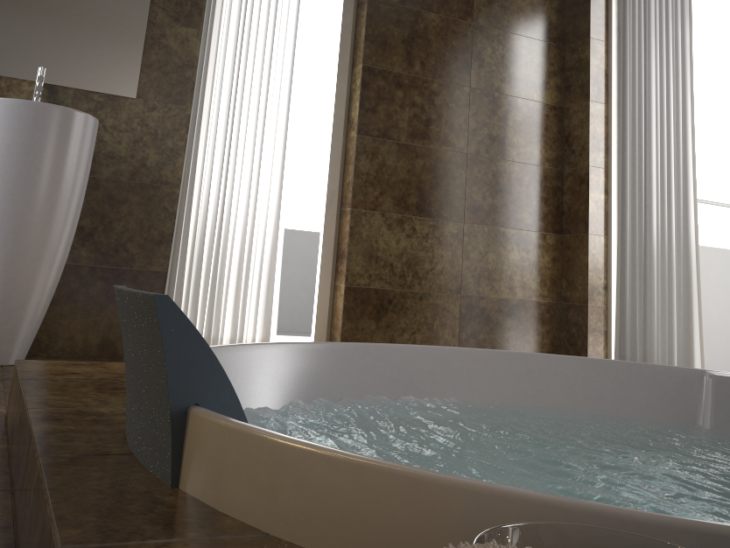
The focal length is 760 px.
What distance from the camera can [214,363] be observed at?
3.04 ft

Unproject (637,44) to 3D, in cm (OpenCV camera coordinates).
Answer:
(136, -112, 362)

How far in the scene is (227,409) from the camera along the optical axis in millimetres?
936

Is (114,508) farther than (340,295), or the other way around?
(340,295)

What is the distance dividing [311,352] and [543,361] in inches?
28.1

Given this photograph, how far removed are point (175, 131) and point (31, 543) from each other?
2.53m

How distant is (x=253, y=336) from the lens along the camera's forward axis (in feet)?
11.0

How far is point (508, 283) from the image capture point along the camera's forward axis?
13.1ft

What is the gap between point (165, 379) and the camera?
0.91 metres

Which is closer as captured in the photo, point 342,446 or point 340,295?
point 342,446

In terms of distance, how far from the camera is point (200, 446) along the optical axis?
34.9 inches

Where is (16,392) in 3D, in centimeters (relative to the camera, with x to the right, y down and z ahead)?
(-72, 24, 164)

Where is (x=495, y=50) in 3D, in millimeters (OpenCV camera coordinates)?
(714, -1197, 3961)

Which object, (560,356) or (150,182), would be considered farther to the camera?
(150,182)

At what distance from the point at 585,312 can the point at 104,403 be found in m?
3.03

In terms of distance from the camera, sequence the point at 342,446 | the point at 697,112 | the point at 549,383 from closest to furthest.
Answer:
the point at 342,446 → the point at 549,383 → the point at 697,112

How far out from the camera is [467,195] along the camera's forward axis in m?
3.89

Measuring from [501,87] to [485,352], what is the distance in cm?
212

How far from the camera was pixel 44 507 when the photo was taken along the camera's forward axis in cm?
84

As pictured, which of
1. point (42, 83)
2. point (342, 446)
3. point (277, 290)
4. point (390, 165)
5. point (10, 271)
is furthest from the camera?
point (390, 165)

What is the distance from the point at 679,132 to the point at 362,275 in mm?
1596

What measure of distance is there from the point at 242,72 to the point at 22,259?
1254mm

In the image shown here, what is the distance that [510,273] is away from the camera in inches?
158
